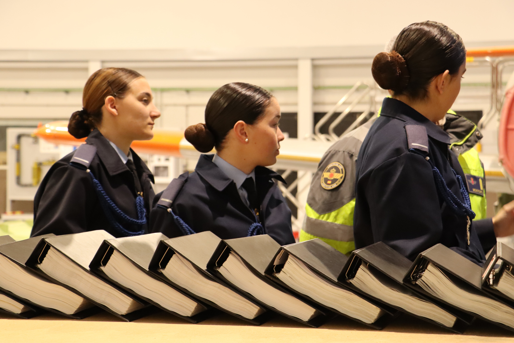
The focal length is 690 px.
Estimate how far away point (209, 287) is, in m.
1.300
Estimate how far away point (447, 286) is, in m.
1.257
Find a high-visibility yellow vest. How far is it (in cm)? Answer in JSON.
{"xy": [343, 213], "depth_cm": 194.8}
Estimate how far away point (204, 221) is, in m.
1.836
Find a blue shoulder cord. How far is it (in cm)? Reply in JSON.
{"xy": [189, 230], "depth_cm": 179.0}
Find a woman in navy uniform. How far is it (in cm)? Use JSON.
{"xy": [105, 165], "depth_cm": 211.9}
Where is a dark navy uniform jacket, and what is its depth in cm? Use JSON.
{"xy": [410, 191], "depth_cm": 144.1}
